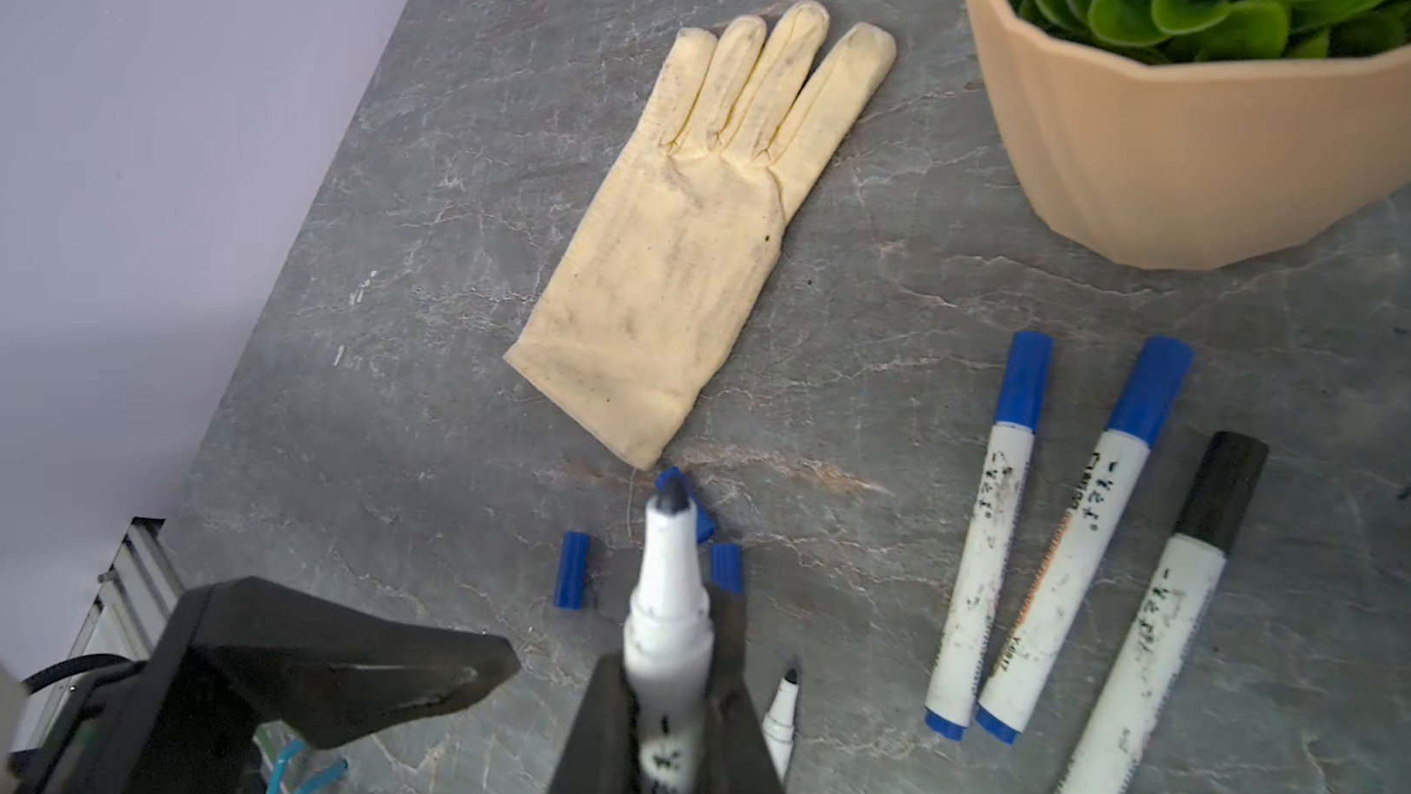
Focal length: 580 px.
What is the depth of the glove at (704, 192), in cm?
29.6
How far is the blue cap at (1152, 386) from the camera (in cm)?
18.6
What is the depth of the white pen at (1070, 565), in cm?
18.3
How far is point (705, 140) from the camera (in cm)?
32.6
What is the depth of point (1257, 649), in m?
0.174
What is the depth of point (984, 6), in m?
0.148
